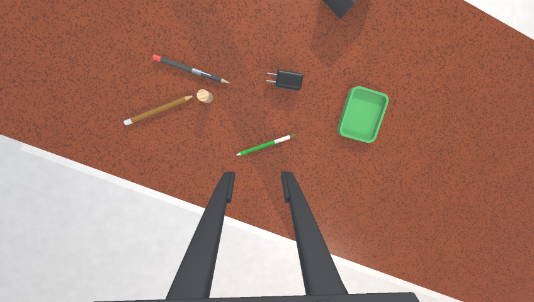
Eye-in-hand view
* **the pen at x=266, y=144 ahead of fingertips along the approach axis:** 241 millimetres
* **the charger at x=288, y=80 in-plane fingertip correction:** right: 53 millimetres; up: 11 millimetres
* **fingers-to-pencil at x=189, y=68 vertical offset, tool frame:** up: 28 millimetres
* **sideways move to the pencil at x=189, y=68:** left: 123 millimetres
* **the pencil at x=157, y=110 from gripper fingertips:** 320 millimetres
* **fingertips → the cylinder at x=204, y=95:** 258 millimetres
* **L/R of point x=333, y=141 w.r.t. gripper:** right
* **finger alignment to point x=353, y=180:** right: 194 millimetres; down: 182 millimetres
